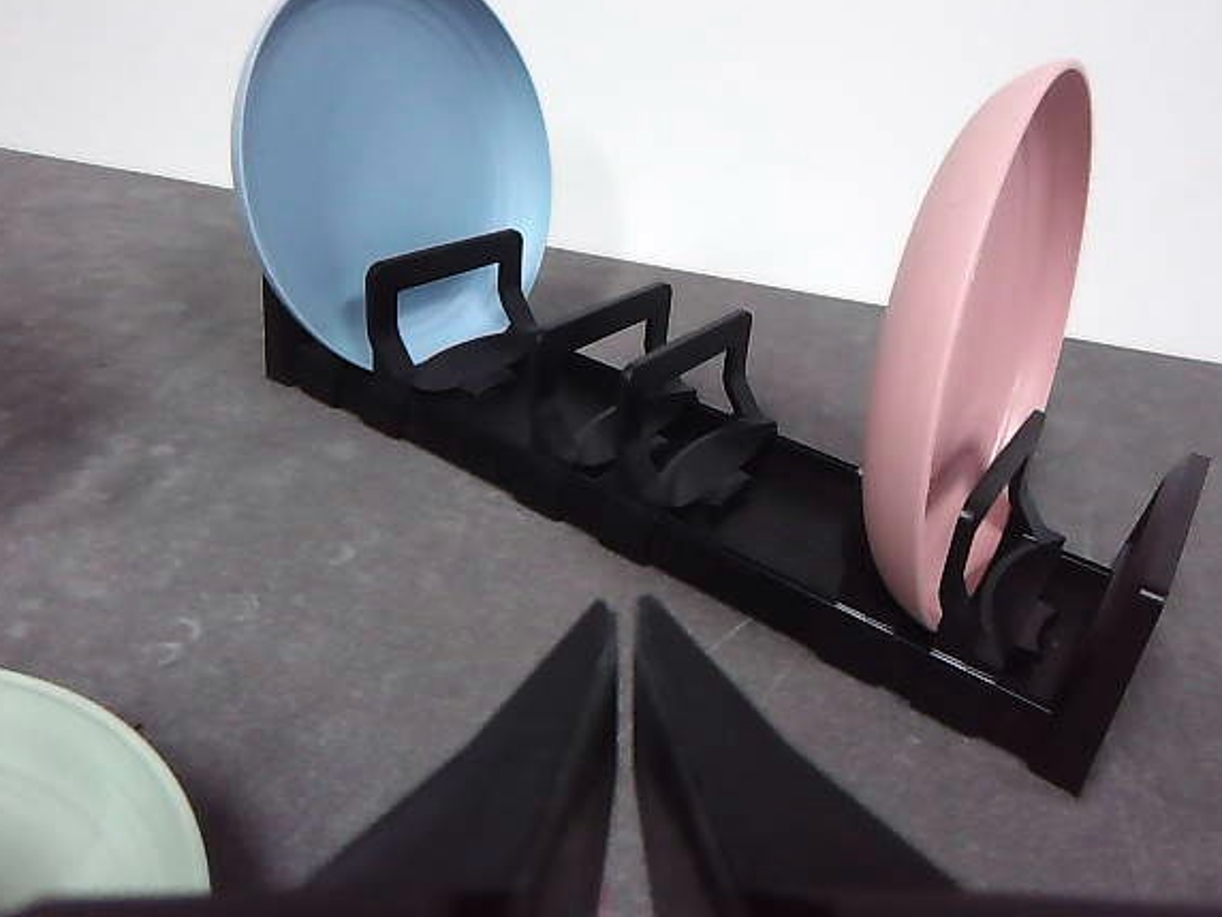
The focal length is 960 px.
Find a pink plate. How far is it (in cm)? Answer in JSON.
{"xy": [932, 394], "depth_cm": 26.5}
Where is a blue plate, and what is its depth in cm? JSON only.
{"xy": [385, 125], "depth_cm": 48.7}
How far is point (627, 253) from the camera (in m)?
0.745
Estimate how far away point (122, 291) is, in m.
0.569
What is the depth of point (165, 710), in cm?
29.5
